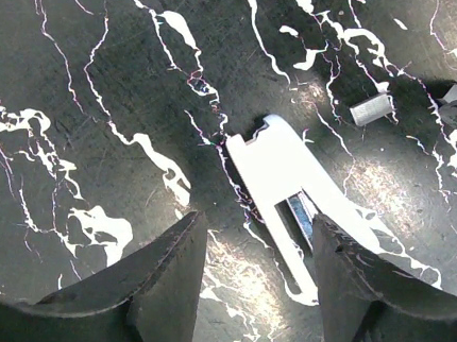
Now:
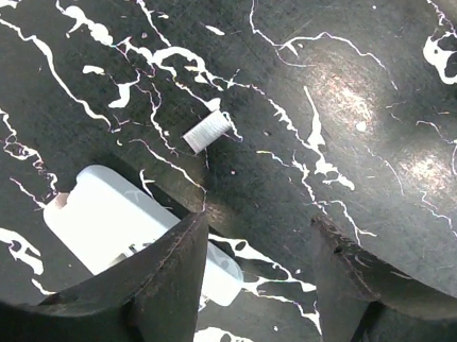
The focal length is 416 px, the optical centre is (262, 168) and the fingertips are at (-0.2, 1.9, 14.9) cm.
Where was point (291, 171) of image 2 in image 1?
[429, 159]
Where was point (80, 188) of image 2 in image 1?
[270, 130]
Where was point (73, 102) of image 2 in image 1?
[263, 55]
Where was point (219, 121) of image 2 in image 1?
[383, 102]
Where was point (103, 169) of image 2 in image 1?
[282, 119]
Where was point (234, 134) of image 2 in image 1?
[392, 116]
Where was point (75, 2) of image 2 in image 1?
out of view
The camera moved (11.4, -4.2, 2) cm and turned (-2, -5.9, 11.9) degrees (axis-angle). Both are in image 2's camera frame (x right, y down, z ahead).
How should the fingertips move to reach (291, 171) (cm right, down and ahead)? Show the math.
In image 1: (429, 159)
Lens distortion: small
With the camera's turn undone = (429, 159) rotated by (2, 5.9, -11.9) degrees = (474, 103)
Parallax in x = 474 − 291 = 183 px
Pixels from centre = 474 − 262 = 212 px
Depth = (focal length × move right − pixels from centre × move ahead) / parallax = (416 × 11.4 − 212 × 2) / 183 = (4742.4 − 424) / 183 = 4318.4 / 183 = 23.6 cm
Right of the camera = (x − centre x) × depth / focal length = (291 − 262) × 23.6 / 416 = 1.6 cm
Down from the camera = (y − centre y) × depth / focal length = (171 − 168) × 23.6 / 416 = 0.2 cm
Offset = (right, down, depth) − fingertips = (1.6, 0.2, 23.6) − (-0.2, 1.9, 14.9) = (1.8, -1.7, 8.7) cm
Between the fingers? no
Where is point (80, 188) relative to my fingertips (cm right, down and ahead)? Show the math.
In image 1: (270, 130)
Lens distortion: small
With the camera's turn undone = (270, 130) rotated by (2, 5.9, -11.9) degrees = (303, 110)
Parallax in x = 303 − 80 = 223 px
Pixels from centre = 303 − 262 = 41 px
Depth = (focal length × move right − pixels from centre × move ahead) / parallax = (416 × 11.4 − 41 × 2) / 223 = (4742.4 − 82) / 223 = 4660.4 / 223 = 20.9 cm
Right of the camera ≈ -9.3 cm
Down from the camera ≈ 1.0 cm
Offset = (right, down, depth) − fingertips = (-9.3, 1.0, 20.9) − (-0.2, 1.9, 14.9) = (-9.1, -0.9, 6.0) cm
Between the fingers? no
